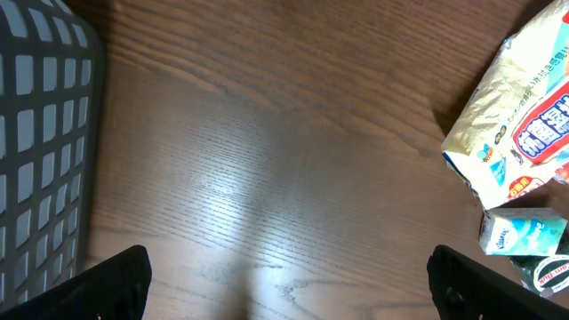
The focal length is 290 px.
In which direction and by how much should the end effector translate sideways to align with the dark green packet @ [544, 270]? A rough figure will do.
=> I'd say 0.31 m right.
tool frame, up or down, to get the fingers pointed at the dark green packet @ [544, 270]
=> The gripper should go down.
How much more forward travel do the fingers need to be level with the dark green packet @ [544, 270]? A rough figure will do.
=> Roughly 0.18 m.
